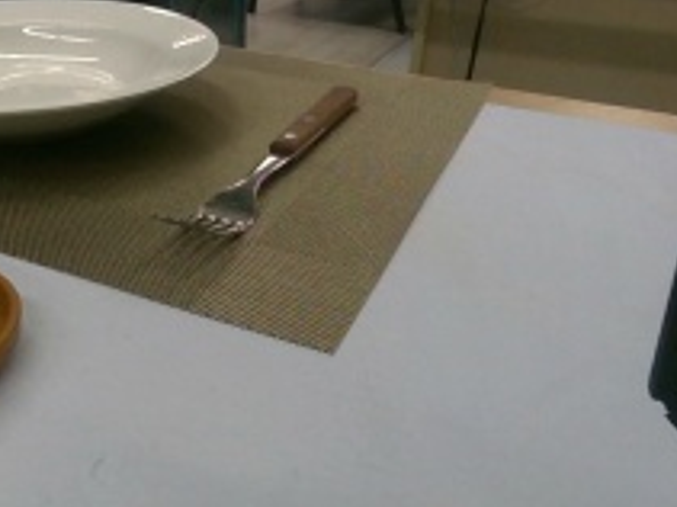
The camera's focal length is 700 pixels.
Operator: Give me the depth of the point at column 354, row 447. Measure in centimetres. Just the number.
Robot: 18.8
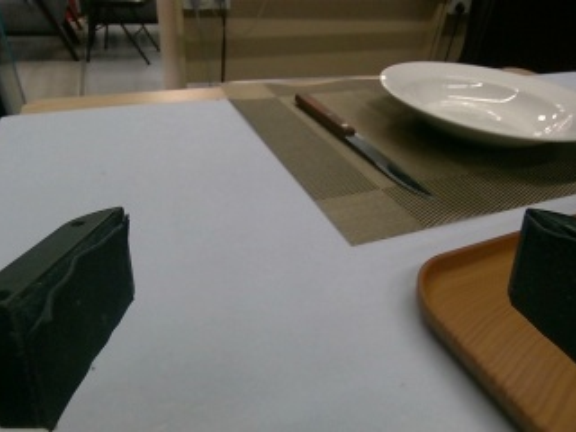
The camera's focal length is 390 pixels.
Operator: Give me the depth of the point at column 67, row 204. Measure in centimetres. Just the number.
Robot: 25.0
